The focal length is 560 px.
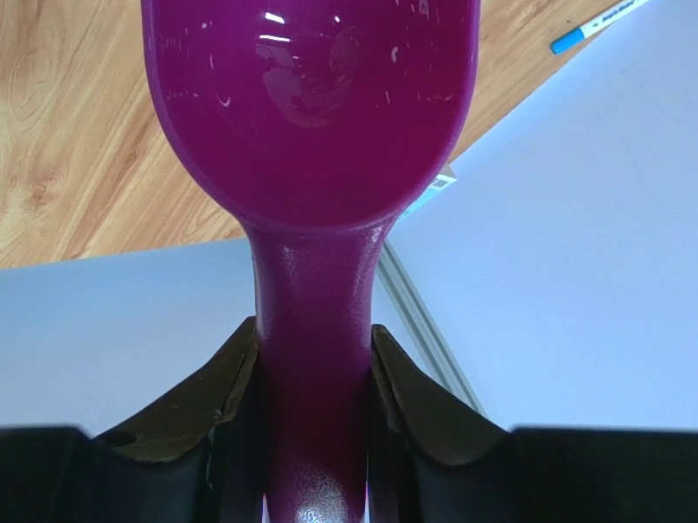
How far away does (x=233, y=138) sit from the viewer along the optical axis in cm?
9.0

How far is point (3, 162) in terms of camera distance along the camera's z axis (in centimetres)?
33.2

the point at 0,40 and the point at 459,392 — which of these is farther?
the point at 459,392

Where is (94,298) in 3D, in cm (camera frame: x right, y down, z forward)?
(-25.7, 3.7, 54.8)

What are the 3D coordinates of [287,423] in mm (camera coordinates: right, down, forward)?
(-12, 31, 107)

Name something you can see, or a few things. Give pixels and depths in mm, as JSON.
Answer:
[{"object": "purple scoop", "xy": [314, 67], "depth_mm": 88}]

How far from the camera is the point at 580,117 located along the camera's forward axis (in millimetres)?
643

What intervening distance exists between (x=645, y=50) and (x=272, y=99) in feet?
2.07

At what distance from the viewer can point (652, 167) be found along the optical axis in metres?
0.61

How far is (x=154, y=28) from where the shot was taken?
3.33 inches

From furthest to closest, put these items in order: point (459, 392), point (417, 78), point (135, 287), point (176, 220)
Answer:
point (459, 392) > point (135, 287) > point (176, 220) > point (417, 78)

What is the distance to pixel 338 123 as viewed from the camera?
0.300 ft

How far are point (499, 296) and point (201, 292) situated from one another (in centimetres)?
38.2

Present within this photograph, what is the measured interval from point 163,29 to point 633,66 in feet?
2.10

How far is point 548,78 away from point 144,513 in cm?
67.0

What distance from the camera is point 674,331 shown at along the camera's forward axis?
61.7cm

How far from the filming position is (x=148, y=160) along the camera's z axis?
40.4cm

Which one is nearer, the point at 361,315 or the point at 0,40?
the point at 361,315
